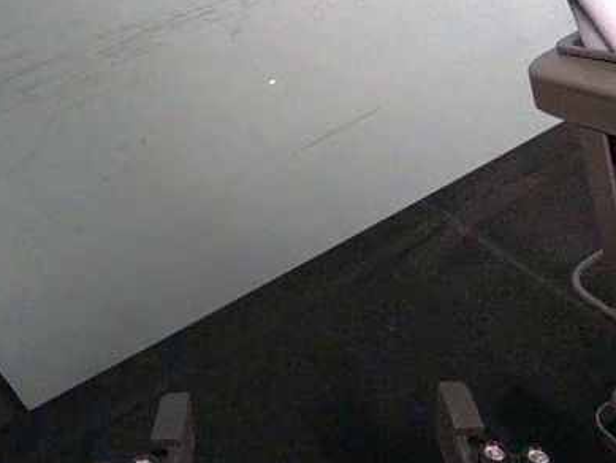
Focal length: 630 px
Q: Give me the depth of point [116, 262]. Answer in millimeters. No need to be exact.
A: Estimated at 697 millimetres.
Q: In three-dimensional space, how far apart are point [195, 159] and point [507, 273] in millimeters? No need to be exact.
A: ~345 millimetres
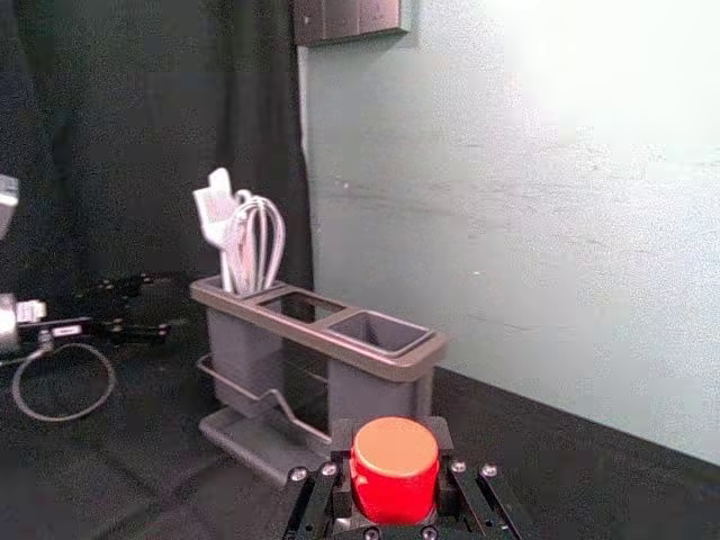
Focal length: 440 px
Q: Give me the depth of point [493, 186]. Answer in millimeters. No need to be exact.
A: Estimated at 778 millimetres.
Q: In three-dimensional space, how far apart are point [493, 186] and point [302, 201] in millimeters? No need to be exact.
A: ~448 millimetres
